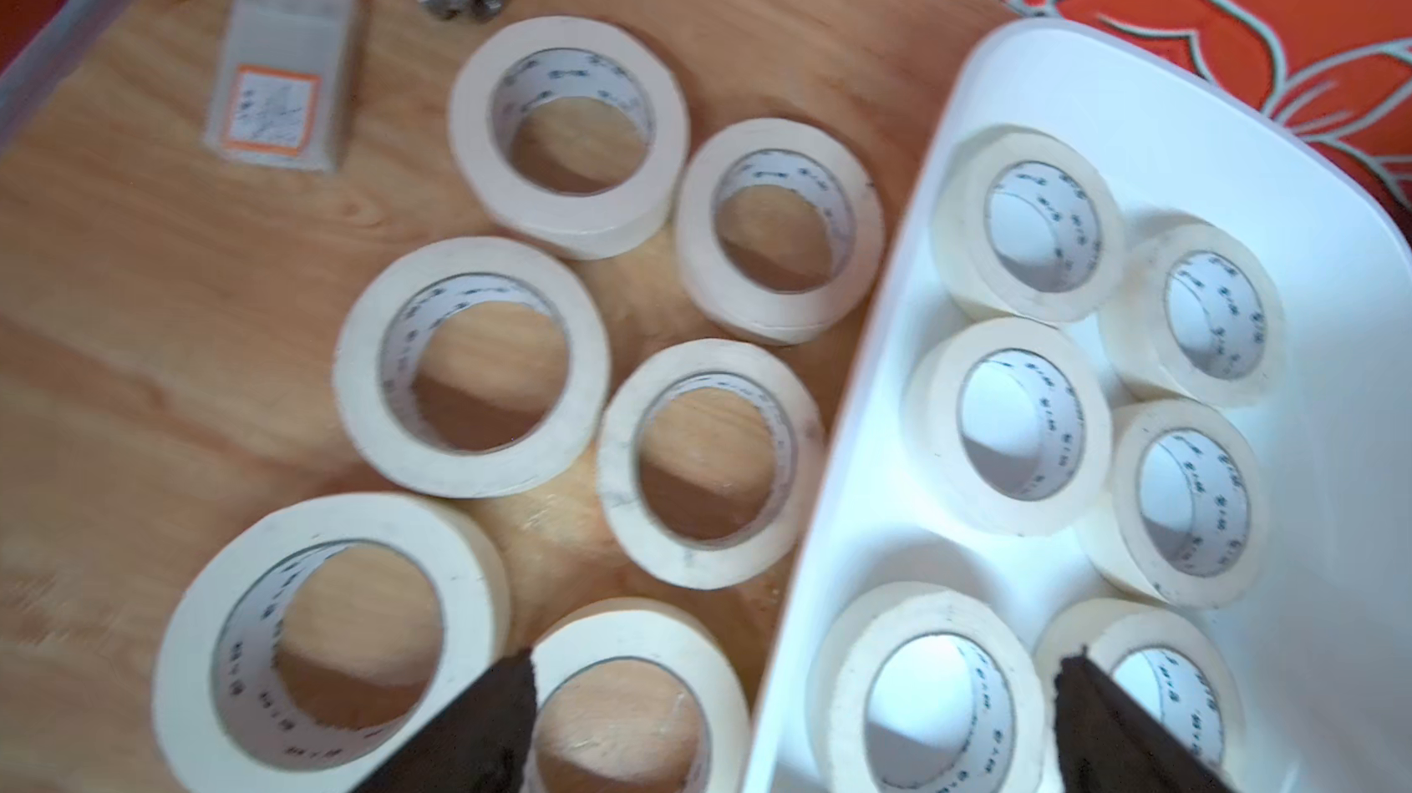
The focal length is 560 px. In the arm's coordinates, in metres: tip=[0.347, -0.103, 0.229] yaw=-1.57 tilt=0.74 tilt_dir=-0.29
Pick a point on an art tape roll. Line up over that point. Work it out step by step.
Art tape roll: pixel (268, 765)
Going straight down, the gripper lands at: (690, 573)
Gap right in the image ≈ -0.160 m
Gap up in the image ≈ -0.063 m
Image right, in the arm's axes = (cos(yaw), sin(yaw)) = (cos(-1.57), sin(-1.57)) = (0.001, -1.000)
Image up, in the arm's axes = (-sin(yaw), cos(yaw)) = (1.000, 0.001)
Move = gap right * image right + gap up * image up = -0.160 * (0.001, -1.000) + (-0.063) * (1.000, 0.001) = (-0.063, 0.160) m
Target = tip + move = (0.347, -0.103) + (-0.063, 0.160) = (0.284, 0.057) m
Length of the move = sqrt((-0.063)^2 + 0.160^2) = 0.172 m
Lined up before the move (within 0.02 m)? 0.172 >= 0.02, so no
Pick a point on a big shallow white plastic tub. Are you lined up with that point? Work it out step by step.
Big shallow white plastic tub: pixel (1326, 639)
Going straight down, the gripper lands at: (690, 573)
Gap right in the image ≈ 0.364 m
Gap up in the image ≈ -0.044 m
Image right, in the arm's axes = (cos(yaw), sin(yaw)) = (cos(-1.57), sin(-1.57)) = (0.001, -1.000)
Image up, in the arm's axes = (-sin(yaw), cos(yaw)) = (1.000, 0.001)
Move = gap right * image right + gap up * image up = 0.364 * (0.001, -1.000) + (-0.044) * (1.000, 0.001) = (-0.044, -0.364) m
Target = tip + move = (0.347, -0.103) + (-0.044, -0.364) = (0.303, -0.467) m
Length of the move = sqrt((-0.044)^2 + (-0.364)^2) = 0.367 m
Lined up (within 0.02 m)? 0.367 >= 0.02, so no
